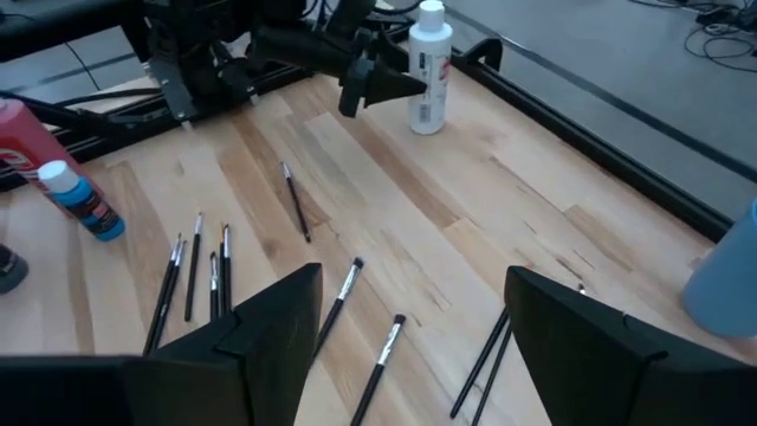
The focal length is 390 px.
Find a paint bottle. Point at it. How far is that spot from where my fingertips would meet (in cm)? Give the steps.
Where the fingertips would meet: at (416, 280), depth ≈ 10.9 cm
Paint bottle: at (72, 191), depth ≈ 39.0 cm
Forward = object depth - fingertip depth = 39.0 - 10.9 = 28.1 cm
Right of the fingertips ≈ -32.4 cm
Down from the fingertips ≈ -4.3 cm
Distance = √(forward² + right² + down²) = √(28.1² + (-32.4)² + (-4.3)²) = 43.1 cm
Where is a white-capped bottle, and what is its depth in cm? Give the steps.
Position in the image: (432, 30)
Opposite edges: (409, 67), (450, 67)
Size in pixels = 450 - 409 = 41 px
True size ≈ 5.0 cm
Distance from the camera = focal length × true size / size in pixels = 390 × 5.0 / 41 = 47.6 cm
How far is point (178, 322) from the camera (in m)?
0.38
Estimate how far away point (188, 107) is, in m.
0.56
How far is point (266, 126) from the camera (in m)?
0.56
